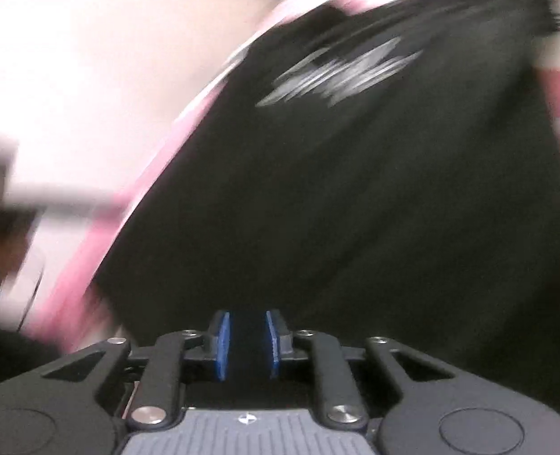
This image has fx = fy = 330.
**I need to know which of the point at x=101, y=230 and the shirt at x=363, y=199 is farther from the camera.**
point at x=101, y=230

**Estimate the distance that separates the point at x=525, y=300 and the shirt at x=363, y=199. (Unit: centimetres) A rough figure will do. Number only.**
13

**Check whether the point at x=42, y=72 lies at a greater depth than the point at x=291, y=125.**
Yes

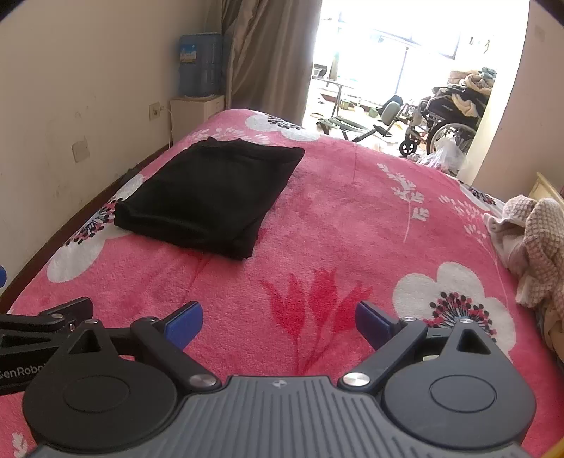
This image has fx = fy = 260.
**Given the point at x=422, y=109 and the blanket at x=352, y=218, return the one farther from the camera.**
point at x=422, y=109

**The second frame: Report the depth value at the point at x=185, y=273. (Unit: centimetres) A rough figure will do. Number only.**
29

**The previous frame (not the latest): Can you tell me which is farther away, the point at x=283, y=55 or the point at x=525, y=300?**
point at x=283, y=55

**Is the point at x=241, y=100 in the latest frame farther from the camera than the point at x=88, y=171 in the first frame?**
Yes

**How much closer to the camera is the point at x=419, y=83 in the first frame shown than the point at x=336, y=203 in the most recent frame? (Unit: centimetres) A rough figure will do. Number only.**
17

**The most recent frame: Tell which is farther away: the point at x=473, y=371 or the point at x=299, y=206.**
point at x=299, y=206

